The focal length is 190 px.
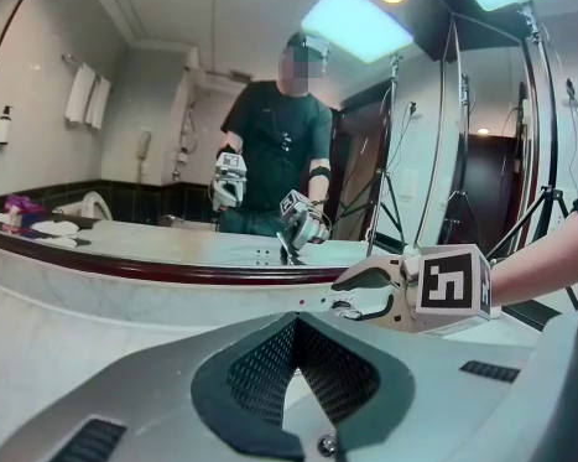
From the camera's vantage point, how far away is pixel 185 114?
1.628m

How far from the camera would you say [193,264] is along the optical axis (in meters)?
0.289

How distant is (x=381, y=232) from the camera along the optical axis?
109.1cm

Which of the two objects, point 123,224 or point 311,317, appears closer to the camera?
point 311,317

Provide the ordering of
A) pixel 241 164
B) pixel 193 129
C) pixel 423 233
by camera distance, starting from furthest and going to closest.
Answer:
pixel 193 129, pixel 423 233, pixel 241 164

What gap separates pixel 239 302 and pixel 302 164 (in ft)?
2.472

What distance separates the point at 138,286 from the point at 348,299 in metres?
0.433

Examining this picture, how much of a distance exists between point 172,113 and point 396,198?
1.856 m

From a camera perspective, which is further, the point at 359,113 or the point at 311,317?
the point at 359,113

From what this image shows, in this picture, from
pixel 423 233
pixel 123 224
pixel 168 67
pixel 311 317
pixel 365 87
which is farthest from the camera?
pixel 365 87

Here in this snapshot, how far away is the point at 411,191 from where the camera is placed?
35.96 inches

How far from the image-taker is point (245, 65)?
143.7 centimetres

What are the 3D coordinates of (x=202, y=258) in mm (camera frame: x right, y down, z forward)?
(-300, 97, 617)

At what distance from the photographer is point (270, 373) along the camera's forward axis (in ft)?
0.264

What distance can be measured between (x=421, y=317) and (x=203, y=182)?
2.386 metres

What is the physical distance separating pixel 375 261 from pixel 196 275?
0.277 m

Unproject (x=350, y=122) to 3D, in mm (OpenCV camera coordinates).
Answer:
(680, -1200, 1801)

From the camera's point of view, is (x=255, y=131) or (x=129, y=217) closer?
(x=255, y=131)

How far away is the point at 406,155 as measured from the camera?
92.9 centimetres

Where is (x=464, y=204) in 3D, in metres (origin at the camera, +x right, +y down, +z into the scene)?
(0.834, -0.112, 0.680)

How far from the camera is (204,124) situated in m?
1.884

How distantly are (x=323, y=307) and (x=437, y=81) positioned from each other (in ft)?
4.255

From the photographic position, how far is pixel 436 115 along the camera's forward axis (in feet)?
2.427
